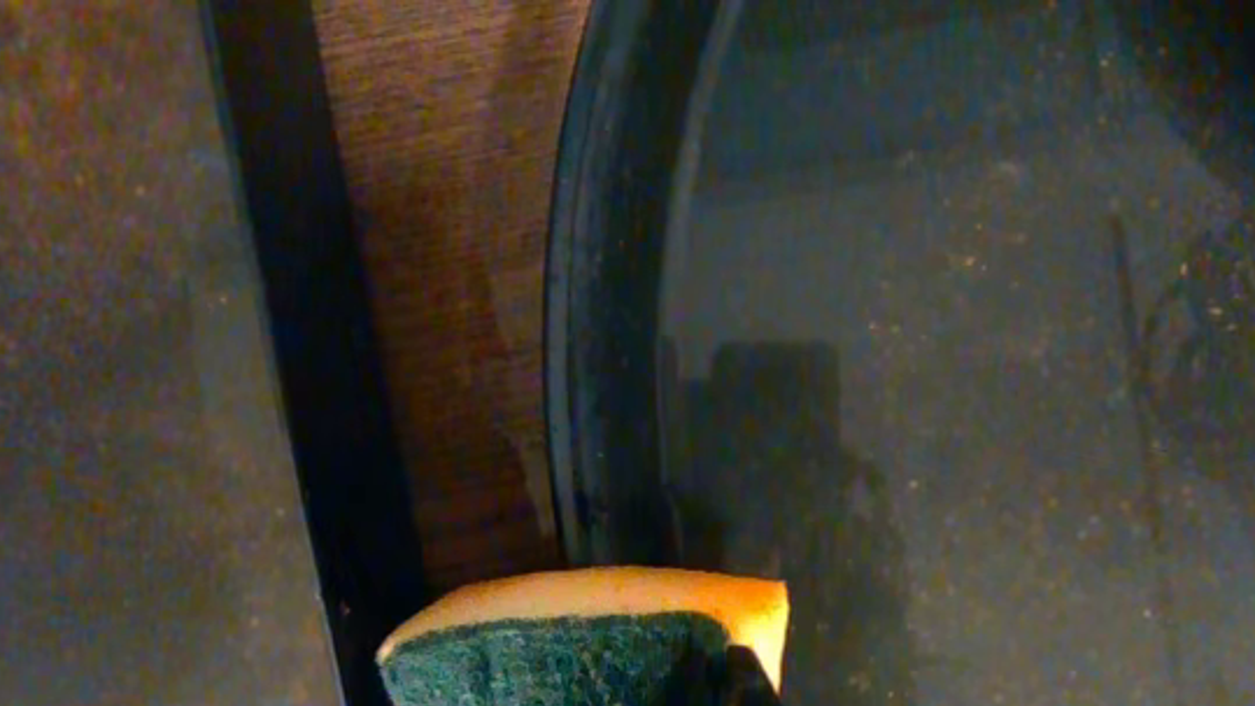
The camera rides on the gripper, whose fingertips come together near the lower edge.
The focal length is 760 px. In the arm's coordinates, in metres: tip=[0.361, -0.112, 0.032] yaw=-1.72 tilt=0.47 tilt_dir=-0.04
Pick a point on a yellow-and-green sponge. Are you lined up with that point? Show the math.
Yellow-and-green sponge: pixel (559, 686)
Spot straight below the gripper: (730, 615)
Offset right in the image ≈ -0.021 m
Offset up in the image ≈ -0.001 m
Image right, in the arm's axes = (cos(yaw), sin(yaw)) = (cos(-1.72), sin(-1.72)) = (-0.149, -0.989)
Image up, in the arm's axes = (-sin(yaw), cos(yaw)) = (0.989, -0.149)
Move = offset right × image right + offset up × image up = -0.021 × (-0.149, -0.989) + (-0.001) × (0.989, -0.149) = (0.002, 0.021) m
New position = tip + move = (0.361, -0.112) + (0.002, 0.021) = (0.363, -0.091) m
Distance to move = √(0.002² + 0.021²) = 0.021 m
Lined up (within 0.02 m)? 0.021 ≥ 0.02, so no
